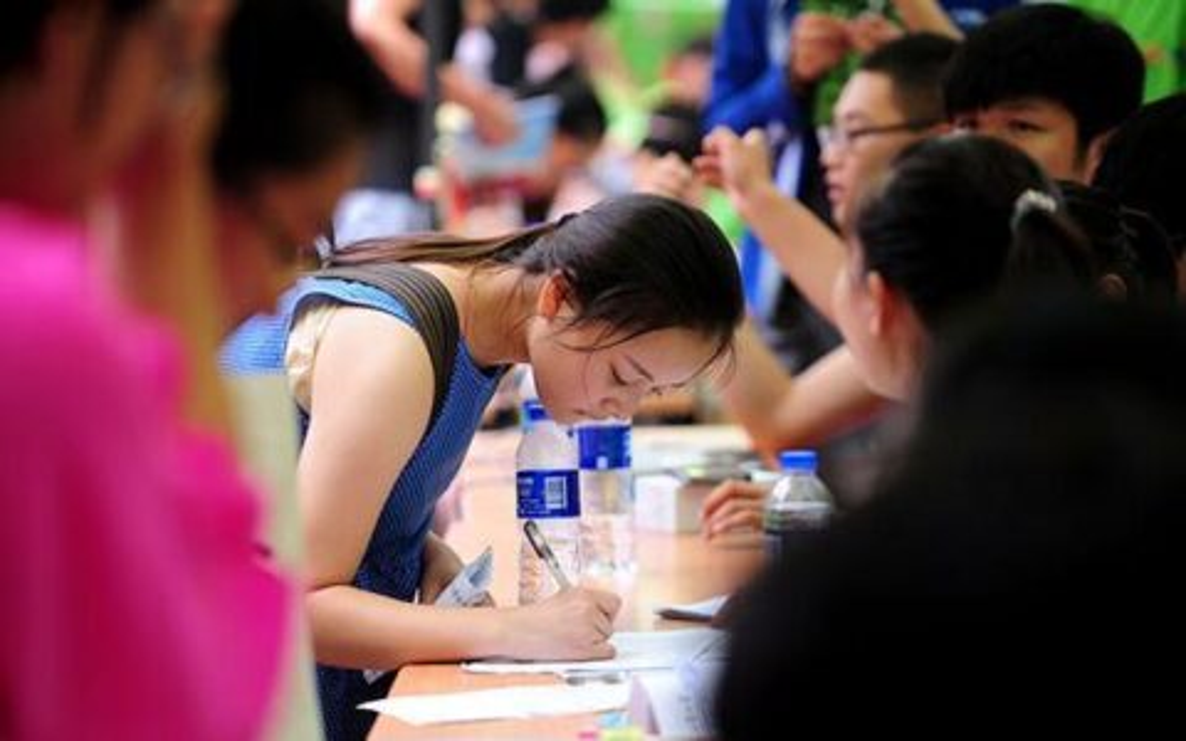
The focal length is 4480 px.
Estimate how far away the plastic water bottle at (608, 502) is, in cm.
685.9
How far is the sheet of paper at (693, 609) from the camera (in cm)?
535.5
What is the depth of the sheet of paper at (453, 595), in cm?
529.7
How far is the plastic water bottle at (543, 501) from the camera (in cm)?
546.5
